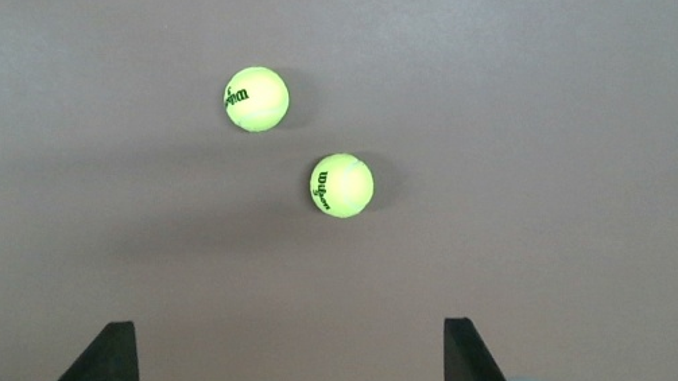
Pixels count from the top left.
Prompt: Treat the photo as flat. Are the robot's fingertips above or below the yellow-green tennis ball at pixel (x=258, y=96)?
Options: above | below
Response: below

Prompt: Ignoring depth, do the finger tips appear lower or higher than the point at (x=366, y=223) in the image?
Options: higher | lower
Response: lower

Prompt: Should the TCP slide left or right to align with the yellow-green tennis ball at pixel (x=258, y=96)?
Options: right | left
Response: left

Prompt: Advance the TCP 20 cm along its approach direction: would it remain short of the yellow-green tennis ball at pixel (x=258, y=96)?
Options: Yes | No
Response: Yes

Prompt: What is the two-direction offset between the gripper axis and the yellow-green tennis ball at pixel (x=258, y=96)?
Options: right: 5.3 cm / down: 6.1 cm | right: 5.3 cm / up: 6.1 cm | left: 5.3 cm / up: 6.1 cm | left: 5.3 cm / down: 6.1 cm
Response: left: 5.3 cm / up: 6.1 cm

